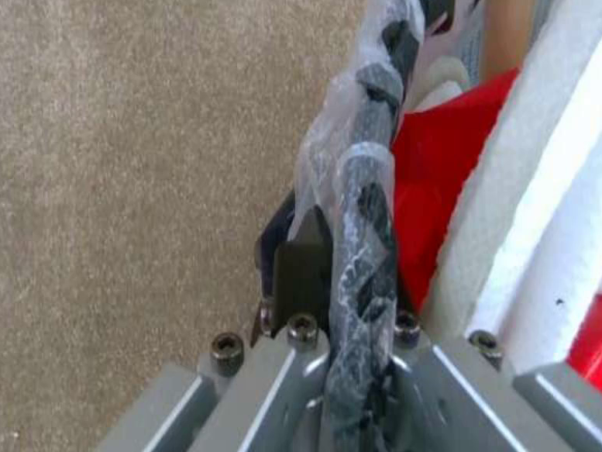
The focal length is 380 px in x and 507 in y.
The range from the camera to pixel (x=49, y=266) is 33.9 cm.
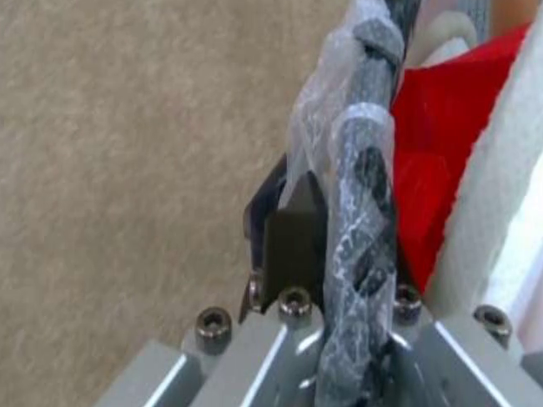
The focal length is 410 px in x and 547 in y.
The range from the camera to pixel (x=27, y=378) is 38.0 cm.
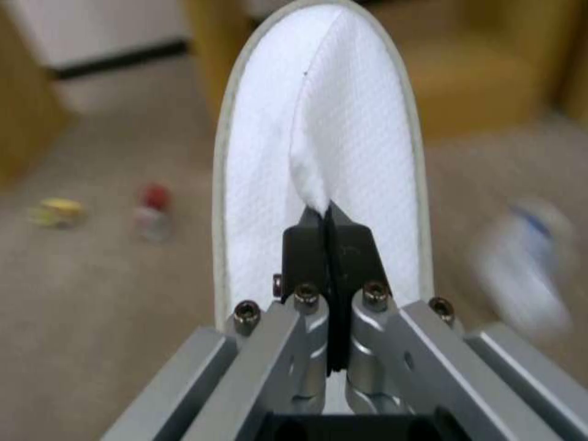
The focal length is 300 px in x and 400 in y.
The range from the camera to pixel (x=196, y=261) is 52.4 cm.
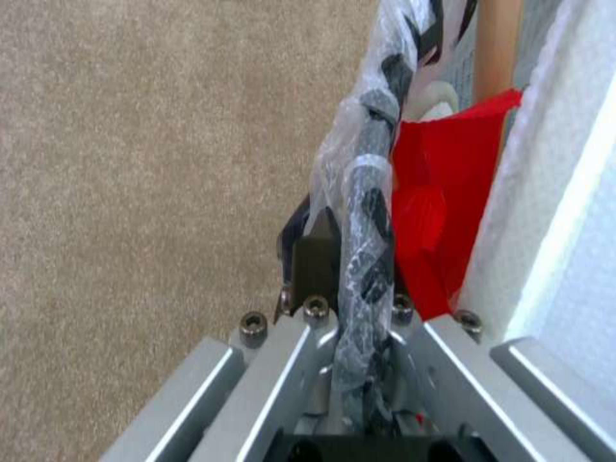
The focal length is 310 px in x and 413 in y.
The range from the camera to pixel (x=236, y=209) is 45.5 cm.
